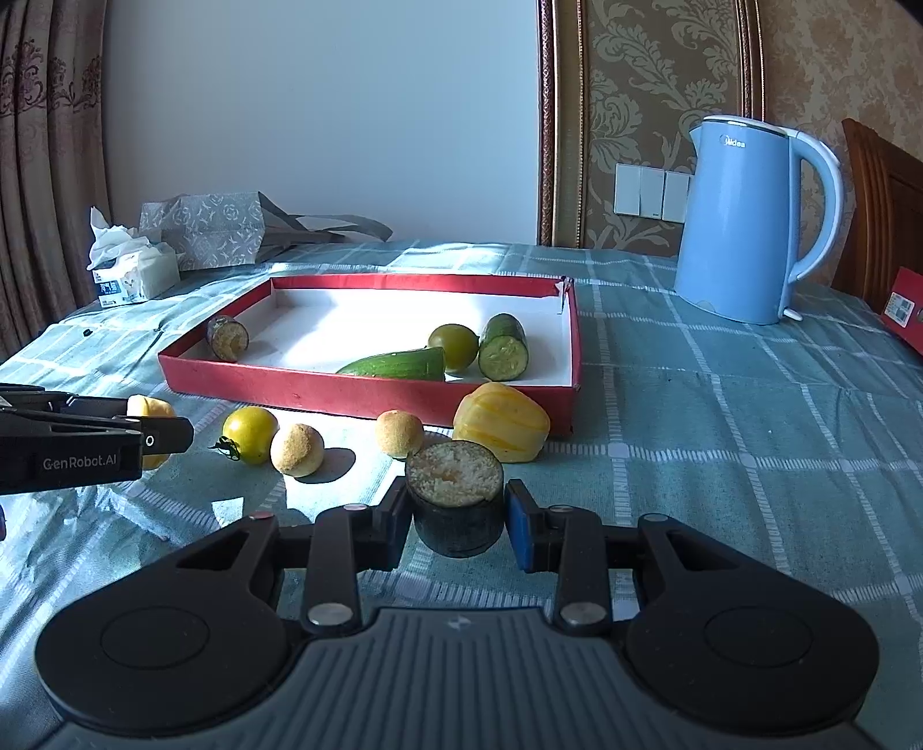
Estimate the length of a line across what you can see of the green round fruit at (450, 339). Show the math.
Physical size ≈ 3.5 cm
Endpoints: (440, 325), (470, 364)
Size in the image = √((470 − 440)² + (364 − 325)²) = 49 px
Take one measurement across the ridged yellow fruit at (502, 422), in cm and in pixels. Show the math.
Physical size ≈ 4.8 cm
Endpoints: (461, 402), (544, 442)
Size in the image = √((544 − 461)² + (442 − 402)²) = 92 px
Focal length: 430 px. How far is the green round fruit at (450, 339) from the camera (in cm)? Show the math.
Depth = focal length × physical size ÷ size in the image = 430 × 3.5 ÷ 49 = 30.7 cm
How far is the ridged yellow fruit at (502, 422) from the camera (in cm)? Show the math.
Depth = focal length × physical size ÷ size in the image = 430 × 4.8 ÷ 92 = 22.4 cm
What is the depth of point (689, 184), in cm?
60.7
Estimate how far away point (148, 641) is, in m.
0.041
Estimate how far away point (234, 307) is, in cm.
38.0
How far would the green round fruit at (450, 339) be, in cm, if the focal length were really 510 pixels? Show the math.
Depth = focal length × physical size ÷ size in the image = 510 × 3.5 ÷ 49 = 36.4 cm
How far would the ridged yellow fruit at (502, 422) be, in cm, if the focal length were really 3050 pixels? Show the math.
Depth = focal length × physical size ÷ size in the image = 3050 × 4.8 ÷ 92 = 159.1 cm
